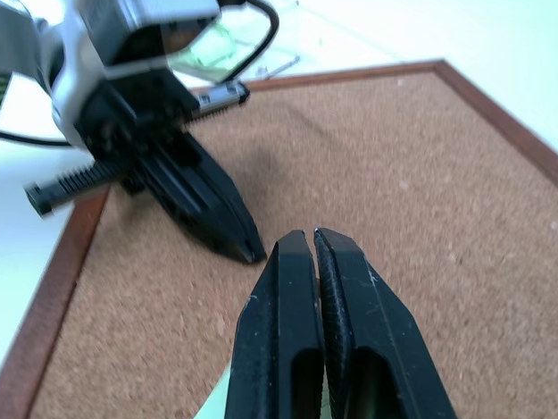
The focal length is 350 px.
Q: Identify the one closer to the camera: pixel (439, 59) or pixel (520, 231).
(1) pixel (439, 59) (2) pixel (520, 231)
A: 2
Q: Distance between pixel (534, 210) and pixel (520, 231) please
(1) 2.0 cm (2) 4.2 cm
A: 1
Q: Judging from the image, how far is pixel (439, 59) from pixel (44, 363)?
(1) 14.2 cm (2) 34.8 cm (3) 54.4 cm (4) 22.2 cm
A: 2
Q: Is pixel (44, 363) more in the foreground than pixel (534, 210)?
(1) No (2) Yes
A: 2
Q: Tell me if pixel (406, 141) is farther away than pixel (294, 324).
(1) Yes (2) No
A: 1
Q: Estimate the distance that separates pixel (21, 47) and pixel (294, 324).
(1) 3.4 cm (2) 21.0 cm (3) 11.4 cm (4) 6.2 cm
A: 2
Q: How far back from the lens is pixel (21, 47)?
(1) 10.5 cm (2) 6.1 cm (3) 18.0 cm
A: 3
